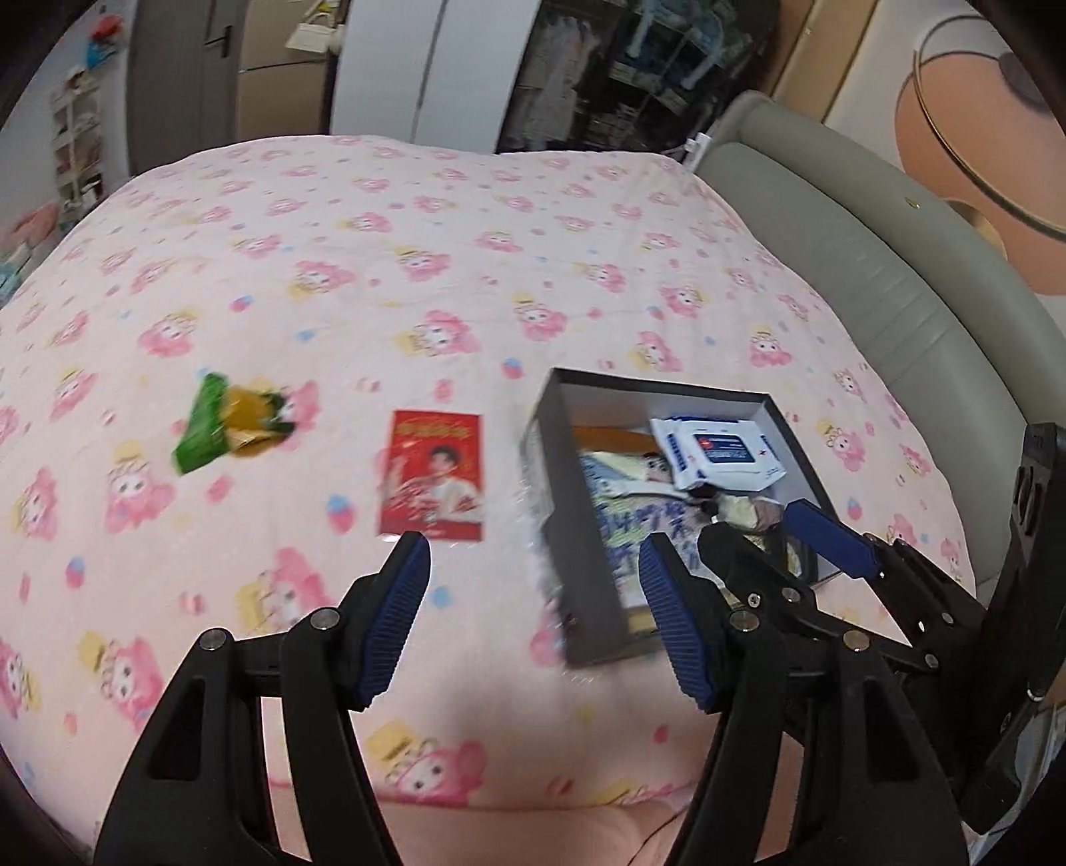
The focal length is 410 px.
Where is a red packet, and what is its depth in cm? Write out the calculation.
Position in the image: (431, 491)
Endpoints: (385, 471), (481, 478)
Size in pixels = sqrt((481 - 385)^2 + (478 - 471)^2) = 96 px
True size ≈ 8.7 cm
Distance = focal length * true size / size in pixels = 410 * 8.7 / 96 = 37.2 cm
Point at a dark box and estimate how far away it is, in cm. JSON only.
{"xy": [601, 629], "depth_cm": 24.6}
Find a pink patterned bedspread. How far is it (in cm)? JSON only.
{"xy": [368, 278], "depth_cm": 49.5}
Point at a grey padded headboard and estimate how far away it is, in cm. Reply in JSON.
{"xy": [834, 226], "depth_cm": 72.0}
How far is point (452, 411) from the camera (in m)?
0.405
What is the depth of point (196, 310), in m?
0.374
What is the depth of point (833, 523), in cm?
14.8
